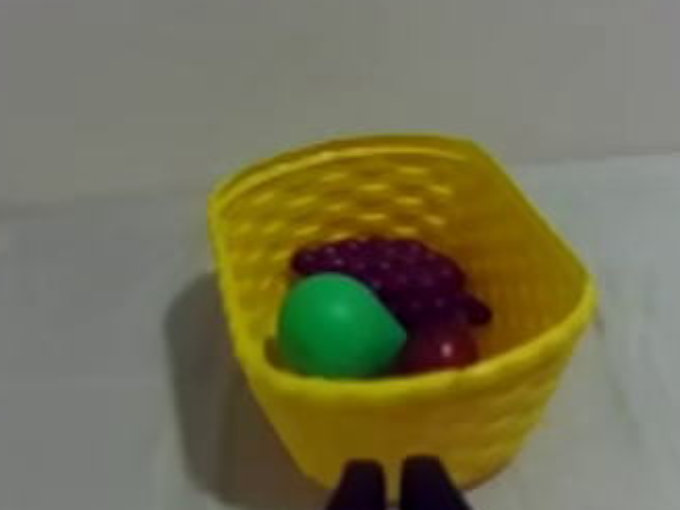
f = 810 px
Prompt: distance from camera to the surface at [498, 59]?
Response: It's about 26.1 in away.

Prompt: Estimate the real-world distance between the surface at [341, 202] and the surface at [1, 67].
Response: Approximately 13.7 in.

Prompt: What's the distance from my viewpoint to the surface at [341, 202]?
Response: 22.3 in.

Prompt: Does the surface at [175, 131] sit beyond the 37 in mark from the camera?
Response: no

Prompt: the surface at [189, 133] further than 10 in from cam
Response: yes

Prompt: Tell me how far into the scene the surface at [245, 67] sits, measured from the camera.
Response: Close to 26.3 in.

